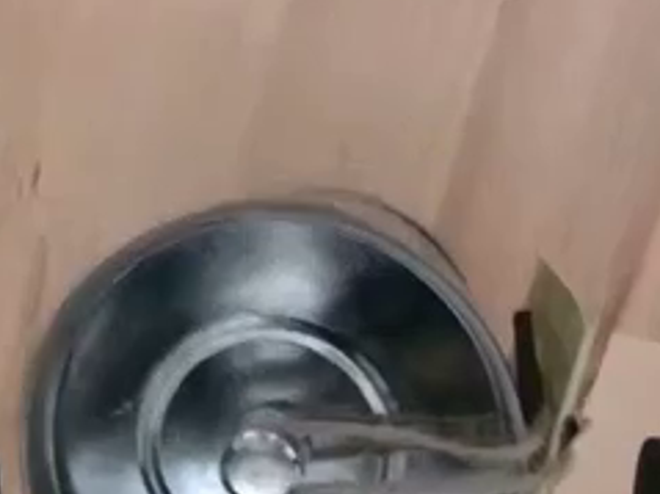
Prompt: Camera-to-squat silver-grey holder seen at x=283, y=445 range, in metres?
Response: 0.124

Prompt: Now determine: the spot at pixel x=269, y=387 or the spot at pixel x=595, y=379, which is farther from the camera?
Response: spot at pixel x=595, y=379

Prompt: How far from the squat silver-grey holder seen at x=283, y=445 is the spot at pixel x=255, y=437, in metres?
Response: 0.004

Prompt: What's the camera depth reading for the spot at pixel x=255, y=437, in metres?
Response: 0.124

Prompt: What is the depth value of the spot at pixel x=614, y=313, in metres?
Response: 0.210

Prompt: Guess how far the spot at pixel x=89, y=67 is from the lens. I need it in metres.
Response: 0.215

